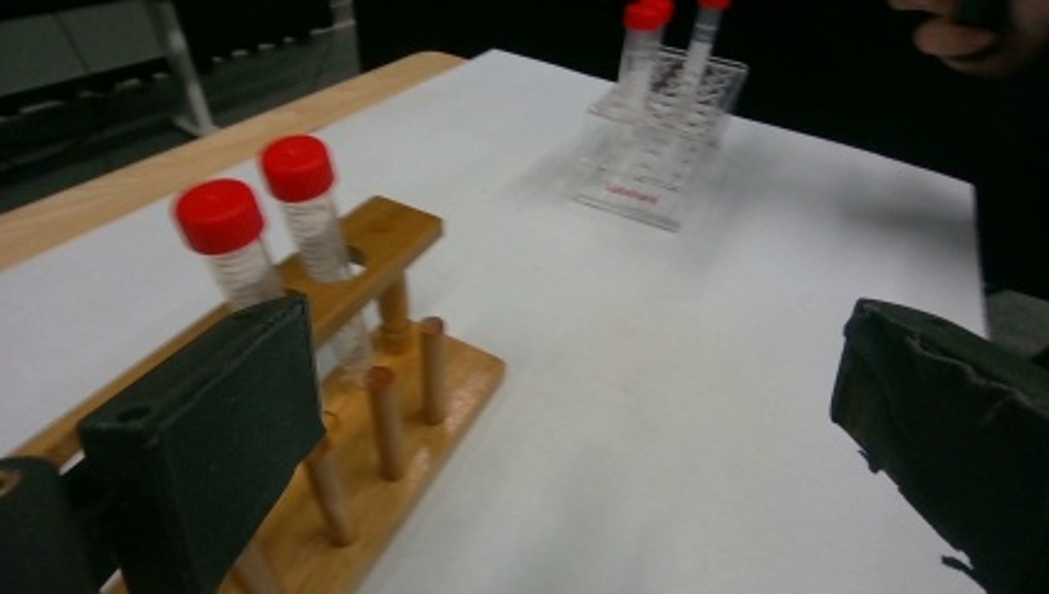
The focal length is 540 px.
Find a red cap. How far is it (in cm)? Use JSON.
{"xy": [216, 214], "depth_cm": 13.7}
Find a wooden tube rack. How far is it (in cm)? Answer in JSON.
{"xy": [392, 231], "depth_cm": 21.3}
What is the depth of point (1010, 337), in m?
1.258
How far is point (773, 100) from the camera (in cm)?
78.3
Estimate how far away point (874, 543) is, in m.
0.218
